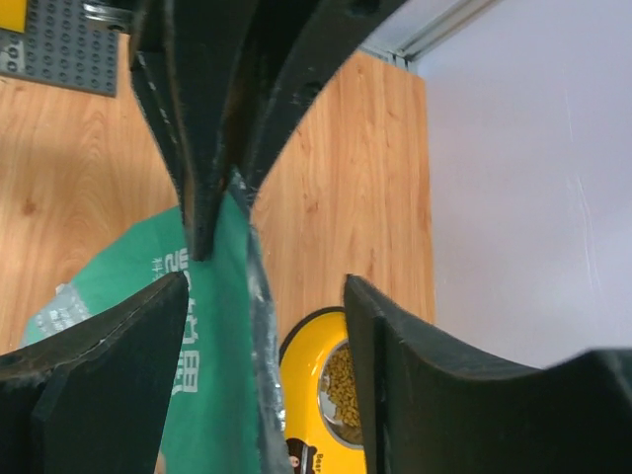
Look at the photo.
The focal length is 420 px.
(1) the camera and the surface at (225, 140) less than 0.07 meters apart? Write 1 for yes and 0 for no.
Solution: 0
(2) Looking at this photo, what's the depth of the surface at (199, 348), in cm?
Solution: 17.2 centimeters
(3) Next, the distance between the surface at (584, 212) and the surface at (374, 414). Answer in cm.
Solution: 55.8 centimeters
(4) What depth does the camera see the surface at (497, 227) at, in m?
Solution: 0.639 meters
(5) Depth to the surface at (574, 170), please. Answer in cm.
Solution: 56.1 centimeters
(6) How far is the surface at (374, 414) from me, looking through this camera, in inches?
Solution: 3.5 inches
